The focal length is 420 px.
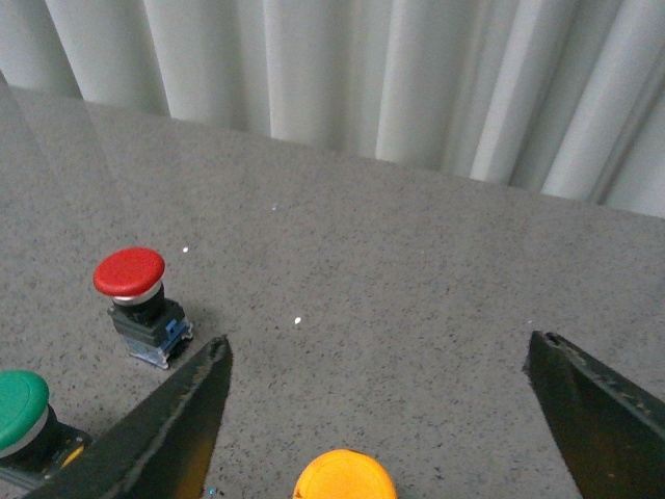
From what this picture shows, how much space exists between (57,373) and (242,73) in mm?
428

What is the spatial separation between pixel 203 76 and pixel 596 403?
569mm

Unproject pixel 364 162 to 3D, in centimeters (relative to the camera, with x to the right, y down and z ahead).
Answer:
(3.7, -11.0, 49.4)

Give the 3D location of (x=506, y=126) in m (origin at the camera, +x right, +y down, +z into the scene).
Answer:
(0.184, -0.136, 0.435)

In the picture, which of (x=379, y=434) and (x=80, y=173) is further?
(x=80, y=173)

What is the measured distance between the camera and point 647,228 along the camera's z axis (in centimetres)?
40.7

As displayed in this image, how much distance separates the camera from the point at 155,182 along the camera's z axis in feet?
1.478

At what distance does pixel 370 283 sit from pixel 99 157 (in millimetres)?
367

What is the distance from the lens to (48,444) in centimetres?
18.5

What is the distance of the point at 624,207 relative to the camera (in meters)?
0.461

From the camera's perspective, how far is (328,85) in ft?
1.653

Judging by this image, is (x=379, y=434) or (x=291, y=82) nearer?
(x=379, y=434)

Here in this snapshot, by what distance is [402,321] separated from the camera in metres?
0.310

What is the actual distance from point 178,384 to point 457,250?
0.330 metres

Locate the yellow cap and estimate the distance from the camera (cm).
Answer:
(343, 477), 15.4 cm

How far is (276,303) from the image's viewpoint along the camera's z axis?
0.321 metres

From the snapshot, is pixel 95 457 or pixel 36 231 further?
pixel 36 231

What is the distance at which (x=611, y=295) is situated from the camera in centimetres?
33.6
